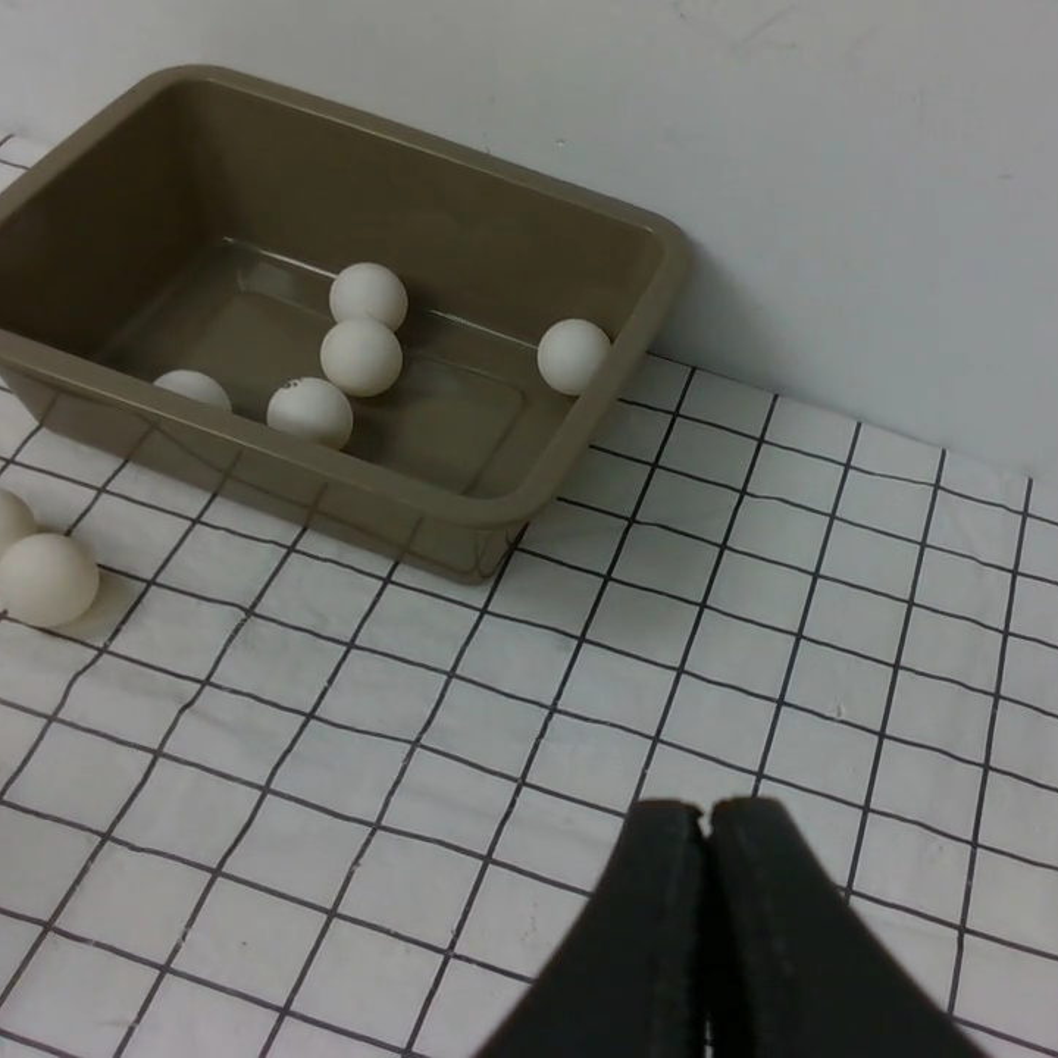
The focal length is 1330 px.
- Getting the thin black grid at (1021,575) to the small matte white ball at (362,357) means moving it which way on screen, right or left?
A: left B: right
- A
- Is the width of the small matte white ball greater than 6 centimeters?
A: No B: Yes
- A
- For the thin black grid to reach the small matte white ball, which vertical direction in the image does it need to move?
A: down B: up
- B
